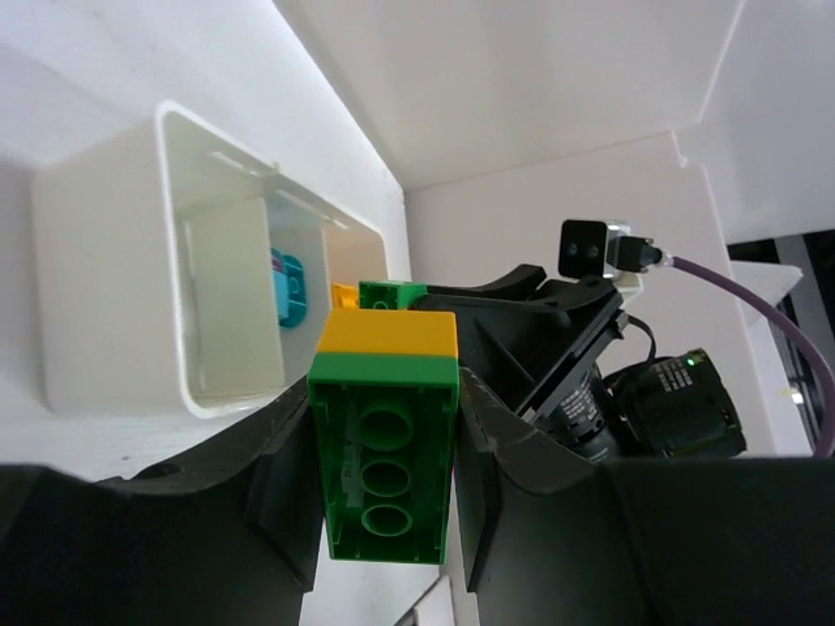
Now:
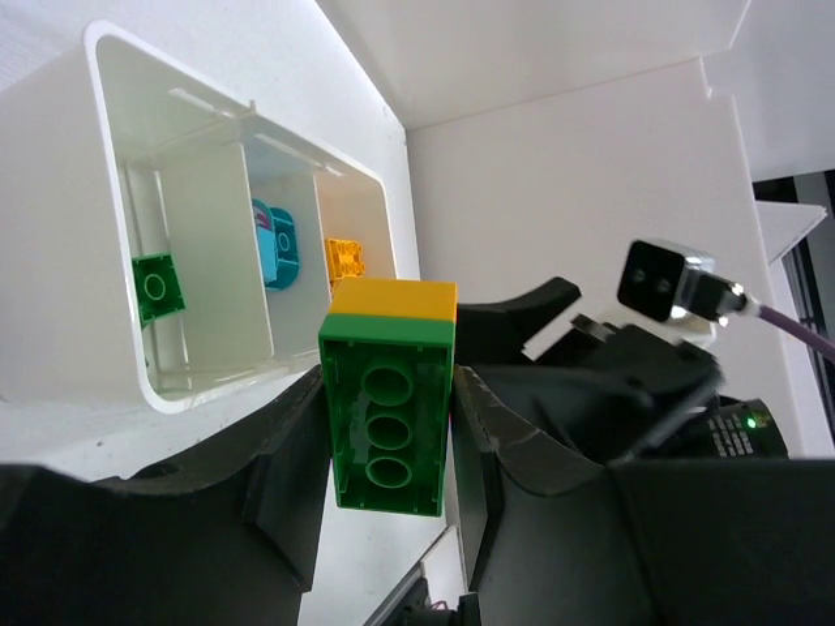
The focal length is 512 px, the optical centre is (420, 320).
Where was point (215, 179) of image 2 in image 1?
[239, 228]
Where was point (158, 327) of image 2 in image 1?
hidden
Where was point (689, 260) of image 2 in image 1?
moved
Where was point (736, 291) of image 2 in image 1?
moved
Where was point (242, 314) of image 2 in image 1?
[257, 346]
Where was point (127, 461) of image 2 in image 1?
hidden
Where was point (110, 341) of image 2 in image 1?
[155, 355]
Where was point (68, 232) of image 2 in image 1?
[126, 265]
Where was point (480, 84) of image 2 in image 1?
[473, 150]
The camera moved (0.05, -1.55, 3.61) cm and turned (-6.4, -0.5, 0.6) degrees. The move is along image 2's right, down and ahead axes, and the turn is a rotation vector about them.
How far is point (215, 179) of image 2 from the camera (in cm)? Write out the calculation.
Same point in image 1: (239, 228)
Lens distortion: small
With the camera's turn undone = (239, 228) rotated by (6.4, 0.5, -0.6) degrees = (238, 170)
Parallax in x = 238 - 215 = 23 px
Pixels from centre = 238 - 420 = -182 px
Depth = (focal length * move right - pixels from centre * move ahead) / parallax = (512 * 0.05 - (-182) * 3.61) / 23 = (25.6 - (-657.02)) / 23 = 682.62 / 23 = 29.7 cm
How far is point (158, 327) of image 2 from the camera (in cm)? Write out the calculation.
Same point in image 1: hidden, so can't triangulate
Depth by eye: about 29.2 cm
